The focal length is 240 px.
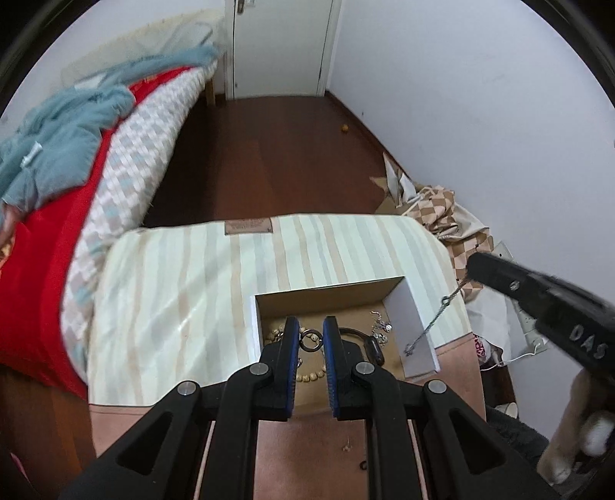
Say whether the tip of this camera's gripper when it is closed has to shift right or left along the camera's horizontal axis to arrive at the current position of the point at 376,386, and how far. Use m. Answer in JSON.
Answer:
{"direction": "right", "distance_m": 0.023}

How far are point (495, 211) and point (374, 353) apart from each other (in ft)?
2.614

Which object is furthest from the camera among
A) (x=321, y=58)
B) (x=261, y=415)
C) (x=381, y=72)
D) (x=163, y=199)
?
(x=321, y=58)

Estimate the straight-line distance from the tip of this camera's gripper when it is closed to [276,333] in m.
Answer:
0.153

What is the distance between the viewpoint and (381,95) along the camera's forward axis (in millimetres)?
1143

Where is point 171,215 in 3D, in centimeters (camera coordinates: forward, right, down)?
(91.0, -61.6, -20.2)

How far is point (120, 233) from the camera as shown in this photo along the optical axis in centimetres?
33.2

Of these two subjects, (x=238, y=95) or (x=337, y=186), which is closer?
(x=337, y=186)

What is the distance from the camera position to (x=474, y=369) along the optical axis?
273mm

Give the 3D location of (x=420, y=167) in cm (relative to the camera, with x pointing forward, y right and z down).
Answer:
(103.6, 56.4, -47.4)

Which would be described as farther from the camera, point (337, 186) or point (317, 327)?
point (337, 186)

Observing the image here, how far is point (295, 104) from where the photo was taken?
1700mm

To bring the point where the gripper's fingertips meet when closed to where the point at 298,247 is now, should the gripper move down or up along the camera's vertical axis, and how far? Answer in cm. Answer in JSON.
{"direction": "up", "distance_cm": 5.4}

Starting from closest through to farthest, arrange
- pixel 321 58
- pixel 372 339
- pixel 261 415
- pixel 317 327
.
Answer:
pixel 261 415
pixel 372 339
pixel 317 327
pixel 321 58

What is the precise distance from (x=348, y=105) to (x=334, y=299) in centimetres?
186.8

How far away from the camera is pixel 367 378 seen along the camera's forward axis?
2.88 inches

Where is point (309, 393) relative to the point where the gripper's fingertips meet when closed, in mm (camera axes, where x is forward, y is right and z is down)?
(111, 0, 118)

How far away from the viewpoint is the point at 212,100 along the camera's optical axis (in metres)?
1.569

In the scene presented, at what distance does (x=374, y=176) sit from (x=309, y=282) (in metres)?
1.109

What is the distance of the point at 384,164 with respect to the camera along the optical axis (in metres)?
1.321

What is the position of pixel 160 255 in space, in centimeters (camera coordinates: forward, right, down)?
(30.8, -22.8, -0.9)

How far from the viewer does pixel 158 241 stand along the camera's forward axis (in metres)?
0.321

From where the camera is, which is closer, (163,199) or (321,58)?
(163,199)

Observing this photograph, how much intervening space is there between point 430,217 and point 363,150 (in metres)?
0.935

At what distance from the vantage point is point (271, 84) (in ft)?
5.528

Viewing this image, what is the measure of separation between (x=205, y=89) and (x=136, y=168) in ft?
5.568
